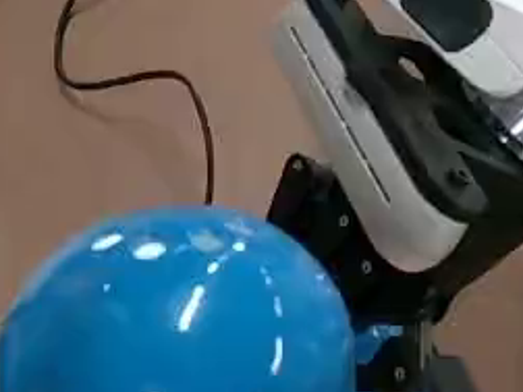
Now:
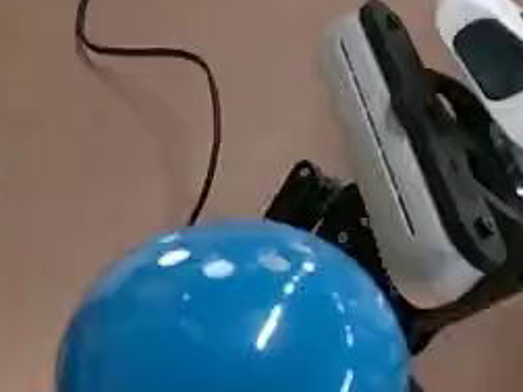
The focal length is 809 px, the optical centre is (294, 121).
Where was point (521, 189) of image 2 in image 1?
[503, 138]
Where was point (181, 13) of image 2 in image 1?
[155, 33]
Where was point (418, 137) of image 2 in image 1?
[378, 104]
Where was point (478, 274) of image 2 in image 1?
[461, 227]
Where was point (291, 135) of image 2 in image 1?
[286, 131]
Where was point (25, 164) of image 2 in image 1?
[29, 214]
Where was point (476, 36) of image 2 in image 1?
out of view
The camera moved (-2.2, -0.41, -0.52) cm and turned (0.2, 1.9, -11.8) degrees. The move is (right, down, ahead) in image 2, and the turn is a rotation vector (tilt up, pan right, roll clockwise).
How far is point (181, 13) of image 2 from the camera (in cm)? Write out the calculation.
In image 1: (155, 33)
Lens distortion: small
With the camera's turn undone = (155, 33) rotated by (-0.2, -1.9, 11.8) degrees = (148, 6)
Parallax in x = 148 - 181 = -33 px
Pixels from centre = 148 - 294 = -146 px
Depth = (focal length * move right - pixels from centre * move ahead) / parallax = (809 * (-2.2) - (-146) * (-0.52)) / (-33) = (-1779.8 - 75.92) / (-33) = -1855.72 / (-33) = 56.2 cm
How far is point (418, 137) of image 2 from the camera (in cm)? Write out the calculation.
In image 1: (378, 104)
Lens distortion: small
With the camera's turn undone = (378, 104) rotated by (-0.2, -1.9, 11.8) degrees = (353, 122)
Parallax in x = 353 - 418 = -65 px
Pixels from centre = 353 - 294 = 59 px
Depth = (focal length * move right - pixels from centre * move ahead) / parallax = (809 * (-2.2) - 59 * (-0.52)) / (-65) = (-1779.8 - (-30.68)) / (-65) = -1749.12 / (-65) = 26.9 cm
